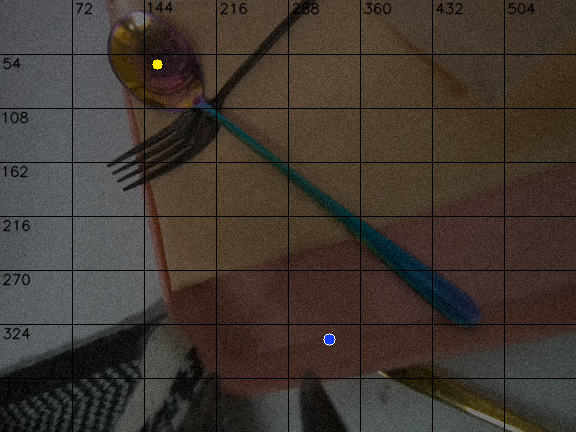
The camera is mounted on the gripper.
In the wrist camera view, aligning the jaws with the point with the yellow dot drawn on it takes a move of 5.2cm left and 9.8cm up.
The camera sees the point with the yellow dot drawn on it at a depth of 13.9cm.
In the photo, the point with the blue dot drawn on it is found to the right of the gripper.
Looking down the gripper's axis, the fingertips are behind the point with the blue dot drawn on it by 2.6cm.
